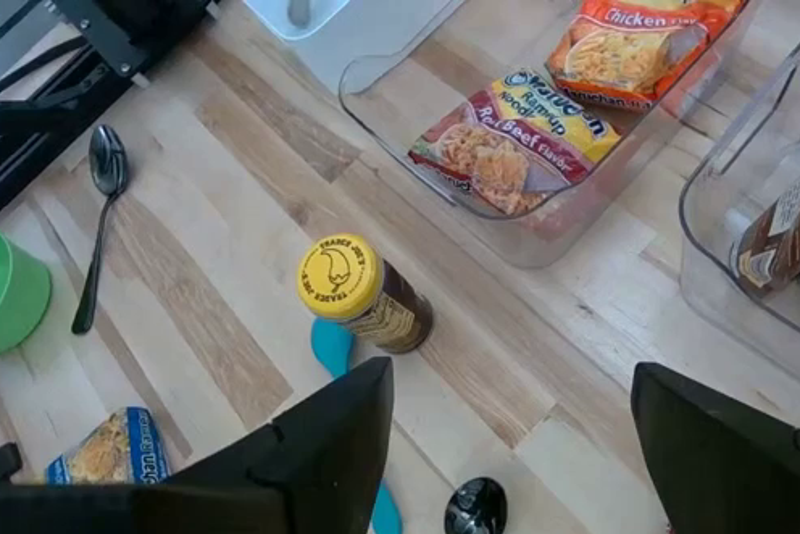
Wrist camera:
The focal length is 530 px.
Prompt: Which way, right or left, should the view swing so the shot moves off the black spoon seen at (478, 508) and onto the seasoning jar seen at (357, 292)?
Response: Left.

Prompt: If pixel rows were numbered from the bottom of the photo upward, which of the black spoon seen at (478, 508) or the seasoning jar would sit on a higher-numbered row?
Response: The seasoning jar.

Prompt: With respect to the seasoning jar, does a leftward slide of the gripper in the camera image move it toward it or away from it?
Response: Toward it.

Prompt: If you index the photo as a matrix with rows counted from the top, does the seasoning jar sit in a later row than the black spoon seen at (478, 508)?
Response: No.

